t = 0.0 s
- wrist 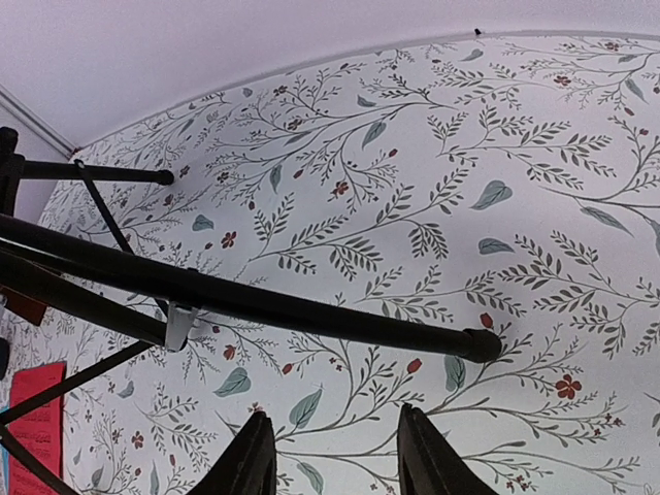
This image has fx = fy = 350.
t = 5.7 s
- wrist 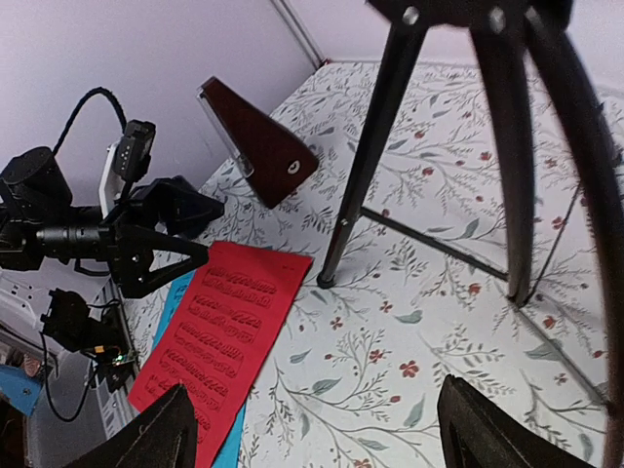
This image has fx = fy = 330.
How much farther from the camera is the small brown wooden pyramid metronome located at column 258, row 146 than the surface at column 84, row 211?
approx. 0.165 metres

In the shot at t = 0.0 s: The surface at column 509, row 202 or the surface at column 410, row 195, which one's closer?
the surface at column 509, row 202

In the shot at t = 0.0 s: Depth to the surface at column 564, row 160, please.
approx. 0.211 metres

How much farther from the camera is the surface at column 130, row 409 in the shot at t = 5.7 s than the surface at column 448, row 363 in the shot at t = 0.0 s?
0.217 metres

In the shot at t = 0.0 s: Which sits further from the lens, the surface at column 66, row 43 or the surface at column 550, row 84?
the surface at column 66, row 43

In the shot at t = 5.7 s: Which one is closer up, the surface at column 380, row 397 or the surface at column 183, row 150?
the surface at column 380, row 397

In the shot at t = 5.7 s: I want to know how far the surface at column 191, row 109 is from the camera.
approx. 0.666 metres

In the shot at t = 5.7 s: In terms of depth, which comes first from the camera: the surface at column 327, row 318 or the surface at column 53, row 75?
the surface at column 327, row 318

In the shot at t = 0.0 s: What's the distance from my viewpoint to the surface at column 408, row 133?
approx. 0.276 metres

